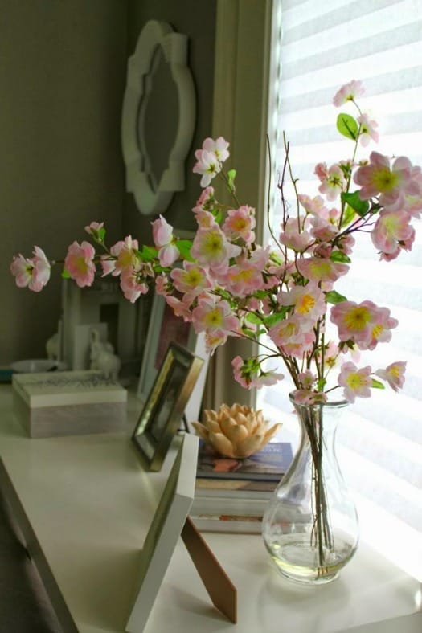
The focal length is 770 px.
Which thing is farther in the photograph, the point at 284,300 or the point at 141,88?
the point at 141,88

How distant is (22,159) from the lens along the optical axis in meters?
2.31

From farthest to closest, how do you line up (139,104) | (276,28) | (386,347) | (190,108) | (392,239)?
(139,104), (190,108), (276,28), (386,347), (392,239)

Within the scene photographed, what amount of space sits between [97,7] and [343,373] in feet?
6.06

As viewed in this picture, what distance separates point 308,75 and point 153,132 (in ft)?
2.64

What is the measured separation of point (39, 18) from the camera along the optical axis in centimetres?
227

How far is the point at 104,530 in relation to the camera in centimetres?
116

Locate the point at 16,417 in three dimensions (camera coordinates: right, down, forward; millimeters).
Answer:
(-440, 228, 1731)

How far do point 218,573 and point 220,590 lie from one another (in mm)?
21

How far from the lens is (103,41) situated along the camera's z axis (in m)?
2.35

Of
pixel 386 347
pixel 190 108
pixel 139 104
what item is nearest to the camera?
pixel 386 347

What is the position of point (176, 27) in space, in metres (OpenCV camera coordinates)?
(-0.09, -0.74, 1.97)

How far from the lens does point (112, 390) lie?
165cm

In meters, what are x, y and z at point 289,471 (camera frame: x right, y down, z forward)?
(0.11, 0.21, 1.03)

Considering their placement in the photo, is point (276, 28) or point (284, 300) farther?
point (276, 28)

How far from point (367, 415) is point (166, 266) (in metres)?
0.52

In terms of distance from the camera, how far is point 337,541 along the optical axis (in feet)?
3.28

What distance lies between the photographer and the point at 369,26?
120 centimetres

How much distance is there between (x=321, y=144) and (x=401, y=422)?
19.9 inches

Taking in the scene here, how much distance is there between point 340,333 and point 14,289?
1762 mm

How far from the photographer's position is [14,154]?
2.30 metres

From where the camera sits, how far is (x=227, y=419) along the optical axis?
1.26 meters
